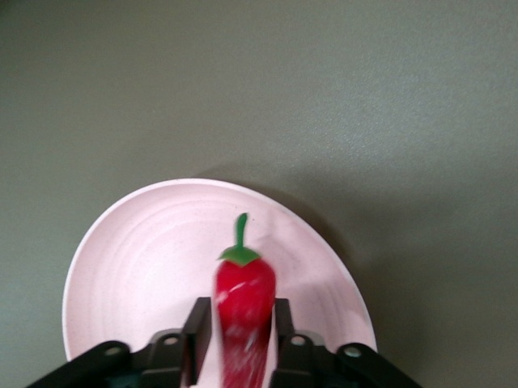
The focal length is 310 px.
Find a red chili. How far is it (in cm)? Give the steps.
Location: (244, 287)
Edges: (214, 300), (273, 300)
Span in the image = 273 - 214 = 59 px
Real span ≈ 2.8 cm
Depth = focal length * real span / span in the image = 310 * 2.8 / 59 = 14.7 cm
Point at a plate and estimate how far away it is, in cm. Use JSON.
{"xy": [138, 267], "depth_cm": 21.0}
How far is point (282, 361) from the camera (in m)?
0.103
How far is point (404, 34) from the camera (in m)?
0.157
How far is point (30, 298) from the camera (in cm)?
25.5
